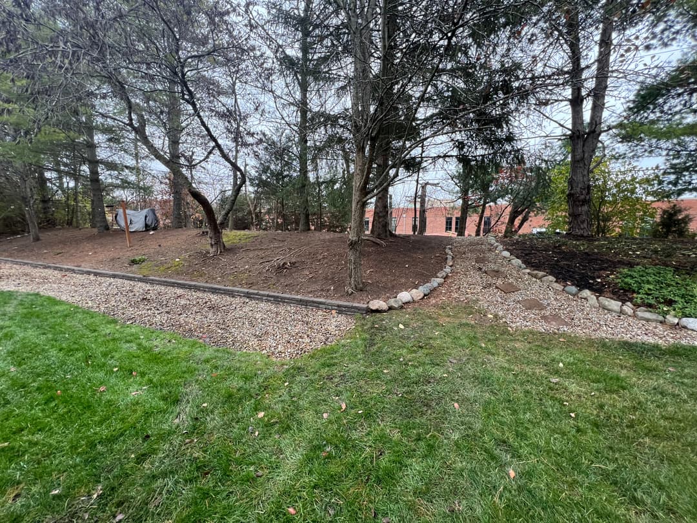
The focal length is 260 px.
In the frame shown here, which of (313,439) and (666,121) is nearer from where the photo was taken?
(313,439)

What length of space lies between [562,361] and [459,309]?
1401mm

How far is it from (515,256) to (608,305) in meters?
1.97

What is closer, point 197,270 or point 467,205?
point 197,270

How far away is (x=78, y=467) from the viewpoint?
1.45 meters

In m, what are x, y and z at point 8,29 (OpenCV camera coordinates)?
(-3.88, -2.65, 2.93)

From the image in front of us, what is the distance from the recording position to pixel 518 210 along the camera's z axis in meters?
11.8

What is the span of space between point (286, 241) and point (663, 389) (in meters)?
6.88

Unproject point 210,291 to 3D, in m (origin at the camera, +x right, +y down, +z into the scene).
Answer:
(-2.64, 0.57, 4.91)

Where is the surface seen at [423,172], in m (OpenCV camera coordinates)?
(1.99, -2.37, 6.86)

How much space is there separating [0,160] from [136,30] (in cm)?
971

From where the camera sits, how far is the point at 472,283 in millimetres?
4652

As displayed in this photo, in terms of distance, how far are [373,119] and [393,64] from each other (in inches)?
38.2

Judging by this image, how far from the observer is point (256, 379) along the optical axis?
7.63 ft

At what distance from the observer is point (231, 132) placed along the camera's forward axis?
5840 millimetres

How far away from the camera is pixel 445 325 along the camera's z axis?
10.9 ft

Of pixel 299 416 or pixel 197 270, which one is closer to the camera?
pixel 299 416

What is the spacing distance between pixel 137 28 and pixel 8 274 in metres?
7.10

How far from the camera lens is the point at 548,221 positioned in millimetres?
10945

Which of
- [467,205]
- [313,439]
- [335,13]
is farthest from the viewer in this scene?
[467,205]

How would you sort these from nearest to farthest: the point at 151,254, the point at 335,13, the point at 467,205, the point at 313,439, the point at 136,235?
the point at 313,439 < the point at 335,13 < the point at 151,254 < the point at 136,235 < the point at 467,205

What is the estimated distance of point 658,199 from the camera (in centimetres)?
650

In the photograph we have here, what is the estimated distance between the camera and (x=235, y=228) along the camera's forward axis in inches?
513
